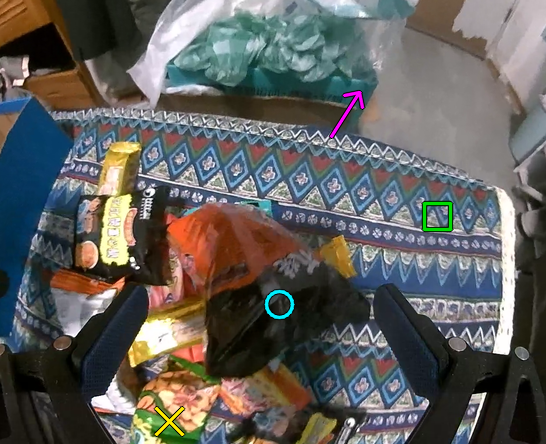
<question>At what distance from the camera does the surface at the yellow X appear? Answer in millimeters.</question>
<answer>165 mm</answer>
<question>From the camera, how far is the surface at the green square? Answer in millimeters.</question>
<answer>277 mm</answer>
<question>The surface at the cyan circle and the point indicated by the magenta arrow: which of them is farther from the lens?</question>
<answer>The point indicated by the magenta arrow</answer>
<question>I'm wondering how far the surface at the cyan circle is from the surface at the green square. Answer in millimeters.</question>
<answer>245 mm</answer>
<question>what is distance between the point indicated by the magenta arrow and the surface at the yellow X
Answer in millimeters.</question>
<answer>494 mm</answer>
